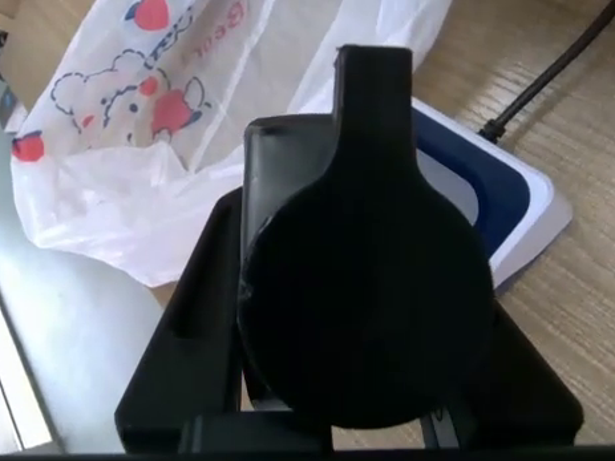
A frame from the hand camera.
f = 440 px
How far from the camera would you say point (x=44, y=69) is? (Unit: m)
approx. 0.461 m
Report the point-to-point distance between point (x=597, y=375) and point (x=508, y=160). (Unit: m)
approx. 0.094 m
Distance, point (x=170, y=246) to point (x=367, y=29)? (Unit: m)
approx. 0.163 m
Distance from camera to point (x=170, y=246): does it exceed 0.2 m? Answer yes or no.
yes
